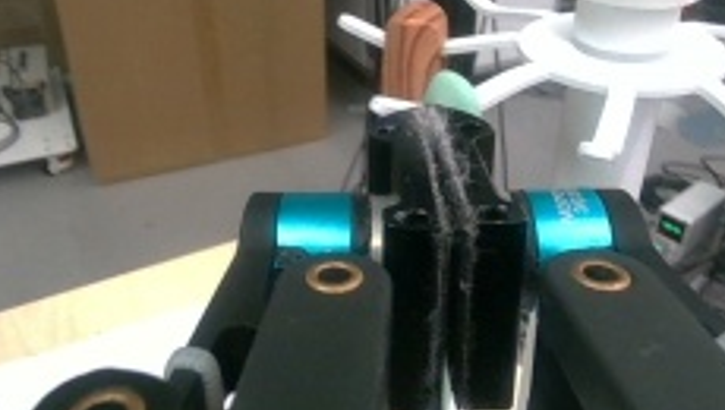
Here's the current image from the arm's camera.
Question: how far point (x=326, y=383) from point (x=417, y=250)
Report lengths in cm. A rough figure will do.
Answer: 3

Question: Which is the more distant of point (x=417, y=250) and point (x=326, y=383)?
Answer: point (x=417, y=250)

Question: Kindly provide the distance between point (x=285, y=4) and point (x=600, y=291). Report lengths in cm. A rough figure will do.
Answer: 199

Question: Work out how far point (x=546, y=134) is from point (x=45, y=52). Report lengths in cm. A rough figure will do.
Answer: 174

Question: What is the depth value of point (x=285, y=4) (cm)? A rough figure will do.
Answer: 195

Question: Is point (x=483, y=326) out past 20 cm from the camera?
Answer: No.

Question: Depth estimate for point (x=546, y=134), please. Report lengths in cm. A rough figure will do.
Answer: 230

